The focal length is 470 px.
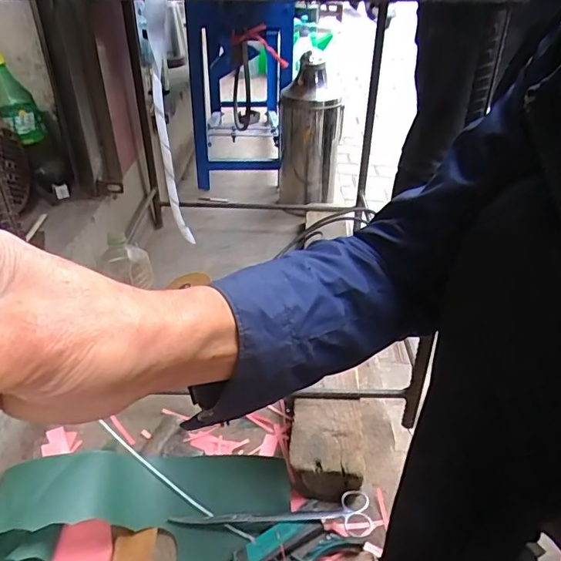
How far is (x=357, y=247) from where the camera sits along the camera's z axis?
0.352 m

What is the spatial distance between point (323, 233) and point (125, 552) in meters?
0.726

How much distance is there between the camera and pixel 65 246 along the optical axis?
82.9 centimetres

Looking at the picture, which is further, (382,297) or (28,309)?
(382,297)

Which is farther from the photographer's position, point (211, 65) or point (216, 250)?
point (211, 65)

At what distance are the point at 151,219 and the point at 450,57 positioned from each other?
0.730m

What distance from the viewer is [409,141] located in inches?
40.53

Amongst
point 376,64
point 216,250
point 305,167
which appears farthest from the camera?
point 305,167

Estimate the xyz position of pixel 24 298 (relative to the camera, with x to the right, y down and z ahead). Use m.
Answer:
(-0.090, 0.006, 0.166)

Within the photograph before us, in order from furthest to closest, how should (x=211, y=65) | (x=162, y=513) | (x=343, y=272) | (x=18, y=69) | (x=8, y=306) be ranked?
1. (x=211, y=65)
2. (x=18, y=69)
3. (x=162, y=513)
4. (x=343, y=272)
5. (x=8, y=306)

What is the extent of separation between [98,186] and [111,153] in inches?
4.07

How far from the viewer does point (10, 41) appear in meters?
0.876

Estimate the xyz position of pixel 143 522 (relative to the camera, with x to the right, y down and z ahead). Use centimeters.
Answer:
(-16.9, 29.9, 58.3)

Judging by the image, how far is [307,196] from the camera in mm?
1296

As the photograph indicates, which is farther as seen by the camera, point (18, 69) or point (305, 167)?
point (305, 167)

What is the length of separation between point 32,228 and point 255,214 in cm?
57.9

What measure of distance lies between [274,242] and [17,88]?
61.7cm

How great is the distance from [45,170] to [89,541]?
67.1 centimetres

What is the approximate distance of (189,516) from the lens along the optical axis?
0.596 meters

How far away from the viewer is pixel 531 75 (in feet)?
0.944

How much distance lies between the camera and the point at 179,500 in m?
0.602

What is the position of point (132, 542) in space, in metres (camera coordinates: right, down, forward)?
(-0.179, 0.316, 0.568)

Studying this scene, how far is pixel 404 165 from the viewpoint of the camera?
1062 millimetres
